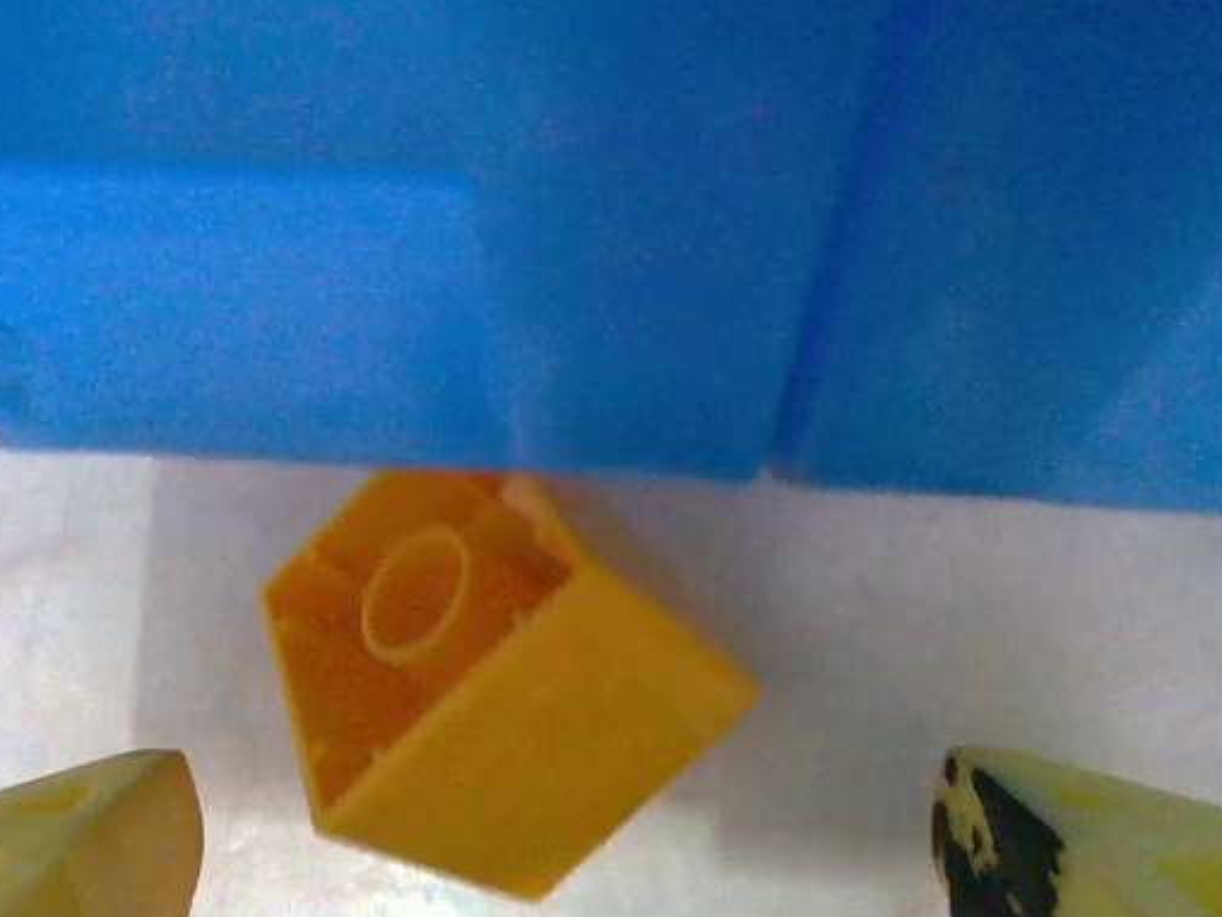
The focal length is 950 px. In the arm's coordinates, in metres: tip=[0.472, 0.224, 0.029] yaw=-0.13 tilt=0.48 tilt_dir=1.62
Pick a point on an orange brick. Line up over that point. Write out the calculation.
Orange brick: pixel (491, 706)
Where the gripper would land: (564, 800)
Offset right in the image ≈ -0.004 m
Offset up in the image ≈ 0.015 m
Image right, in the arm's axes = (cos(yaw), sin(yaw)) = (cos(-0.13), sin(-0.13)) = (0.992, -0.130)
Image up, in the arm's axes = (-sin(yaw), cos(yaw)) = (0.130, 0.992)
Move = offset right × image right + offset up × image up = -0.004 × (0.992, -0.130) + 0.015 × (0.130, 0.992) = (-0.002, 0.015) m
Target = tip + move = (0.472, 0.224) + (-0.002, 0.015) = (0.470, 0.239) m
Length of the move = √((-0.002)² + 0.015²) = 0.015 m
Lined up already (within 0.02 m)? 0.015 < 0.02, so yes
